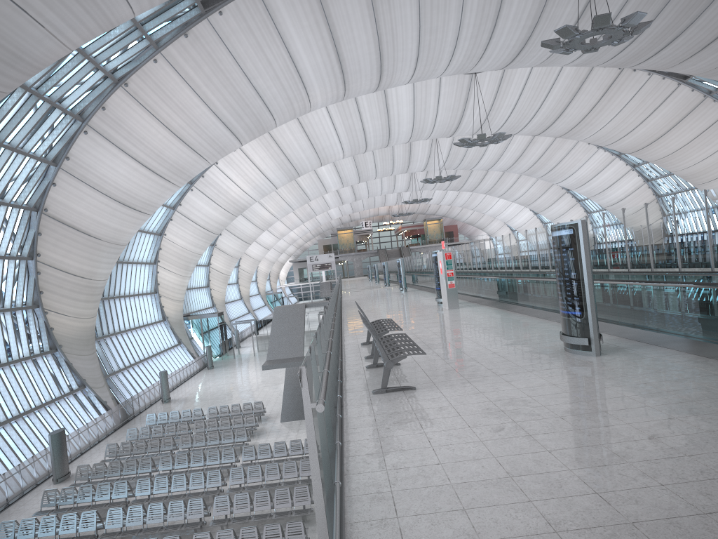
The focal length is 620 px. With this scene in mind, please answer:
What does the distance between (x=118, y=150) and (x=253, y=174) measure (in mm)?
19371

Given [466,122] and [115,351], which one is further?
[466,122]

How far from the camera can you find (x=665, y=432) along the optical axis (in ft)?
16.1

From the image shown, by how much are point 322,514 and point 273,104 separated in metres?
29.4

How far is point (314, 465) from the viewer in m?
3.20

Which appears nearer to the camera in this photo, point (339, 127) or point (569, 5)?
point (569, 5)

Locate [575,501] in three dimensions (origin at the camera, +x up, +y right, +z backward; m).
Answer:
(-1.40, 1.31, -3.77)

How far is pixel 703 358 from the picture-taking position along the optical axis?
24.8ft

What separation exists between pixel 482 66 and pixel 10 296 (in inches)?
1037

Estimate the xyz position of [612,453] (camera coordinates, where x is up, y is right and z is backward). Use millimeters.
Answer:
(-1345, 1852, -4542)

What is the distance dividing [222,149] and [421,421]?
94.0 feet

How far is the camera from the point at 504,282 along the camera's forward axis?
17.2 m

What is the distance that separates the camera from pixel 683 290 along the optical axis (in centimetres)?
818

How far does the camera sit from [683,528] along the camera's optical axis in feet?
10.7

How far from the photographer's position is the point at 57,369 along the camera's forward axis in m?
29.6

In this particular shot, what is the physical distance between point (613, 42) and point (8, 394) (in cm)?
2766

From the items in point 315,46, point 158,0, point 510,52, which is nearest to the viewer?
point 158,0

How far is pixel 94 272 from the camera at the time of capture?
31.4 m

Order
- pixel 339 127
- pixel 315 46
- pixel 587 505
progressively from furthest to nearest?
1. pixel 339 127
2. pixel 315 46
3. pixel 587 505

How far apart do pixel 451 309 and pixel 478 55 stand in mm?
18489

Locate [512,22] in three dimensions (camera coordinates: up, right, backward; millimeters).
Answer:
(11722, 7299, -29489)

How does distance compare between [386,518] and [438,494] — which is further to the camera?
[438,494]

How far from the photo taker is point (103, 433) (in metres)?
29.2
